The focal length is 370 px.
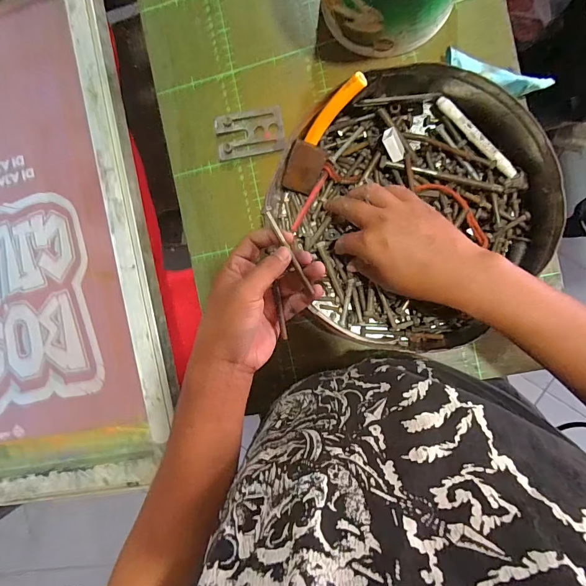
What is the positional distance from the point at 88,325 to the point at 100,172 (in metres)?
0.190

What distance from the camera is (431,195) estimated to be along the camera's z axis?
0.374 meters

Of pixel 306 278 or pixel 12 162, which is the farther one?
pixel 12 162

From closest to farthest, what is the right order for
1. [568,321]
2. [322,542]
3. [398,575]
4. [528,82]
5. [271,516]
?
[398,575] → [322,542] → [271,516] → [568,321] → [528,82]

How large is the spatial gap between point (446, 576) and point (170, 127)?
0.478m

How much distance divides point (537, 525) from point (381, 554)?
0.074 m

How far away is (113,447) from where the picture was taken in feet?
1.536

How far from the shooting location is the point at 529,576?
153 mm

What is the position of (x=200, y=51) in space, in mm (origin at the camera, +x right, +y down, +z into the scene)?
(-109, -284, 435)

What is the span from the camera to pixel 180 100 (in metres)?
0.438

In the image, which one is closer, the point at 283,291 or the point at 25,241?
the point at 283,291

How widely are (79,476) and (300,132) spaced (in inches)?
18.72

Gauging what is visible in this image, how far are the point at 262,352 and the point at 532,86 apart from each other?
36.8cm

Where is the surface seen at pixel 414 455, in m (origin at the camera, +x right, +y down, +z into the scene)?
(0.075, 0.101, 0.229)

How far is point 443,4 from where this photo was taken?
344 millimetres

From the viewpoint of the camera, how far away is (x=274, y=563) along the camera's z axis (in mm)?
195

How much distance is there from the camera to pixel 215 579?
20.0cm

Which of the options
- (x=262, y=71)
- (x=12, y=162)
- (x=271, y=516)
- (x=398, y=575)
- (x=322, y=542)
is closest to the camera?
(x=398, y=575)

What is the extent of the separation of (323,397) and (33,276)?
0.413m

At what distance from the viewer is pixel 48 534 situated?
5.454 ft

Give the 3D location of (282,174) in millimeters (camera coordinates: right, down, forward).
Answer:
(-11, -125, 390)

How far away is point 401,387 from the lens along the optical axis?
0.285 meters

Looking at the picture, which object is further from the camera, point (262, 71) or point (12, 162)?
point (12, 162)
